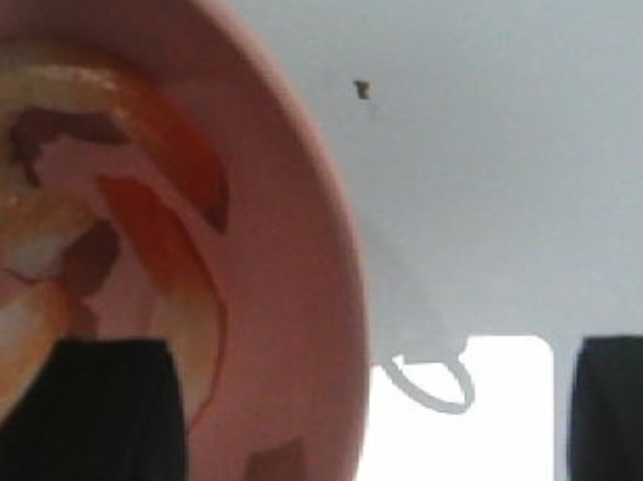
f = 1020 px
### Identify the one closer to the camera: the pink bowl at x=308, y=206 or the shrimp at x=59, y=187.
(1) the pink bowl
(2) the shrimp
1

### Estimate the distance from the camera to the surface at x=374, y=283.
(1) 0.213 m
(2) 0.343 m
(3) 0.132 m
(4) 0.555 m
1

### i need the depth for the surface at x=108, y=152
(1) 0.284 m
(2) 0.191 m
2

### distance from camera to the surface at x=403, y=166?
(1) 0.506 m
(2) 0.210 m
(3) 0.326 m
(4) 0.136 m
2

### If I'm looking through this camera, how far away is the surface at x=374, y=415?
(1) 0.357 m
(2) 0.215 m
2

